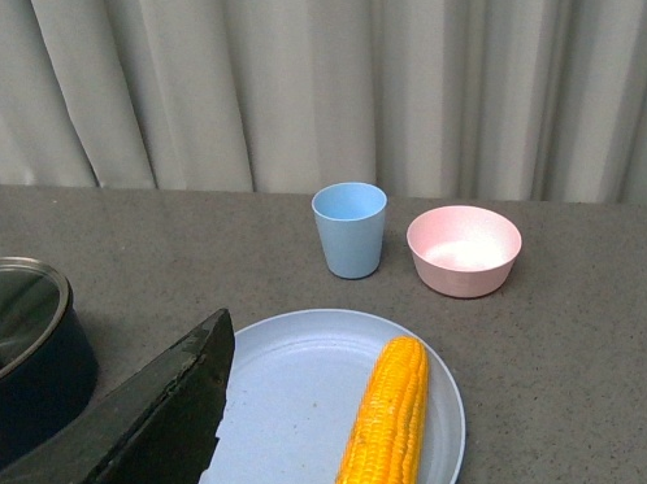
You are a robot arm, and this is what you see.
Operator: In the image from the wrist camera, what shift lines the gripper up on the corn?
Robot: Relative to where the gripper currently aims, the corn lies 1.3 cm left and 22.7 cm down.
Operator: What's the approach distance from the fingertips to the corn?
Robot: The axial distance from the jaws to the corn is 14.8 cm.
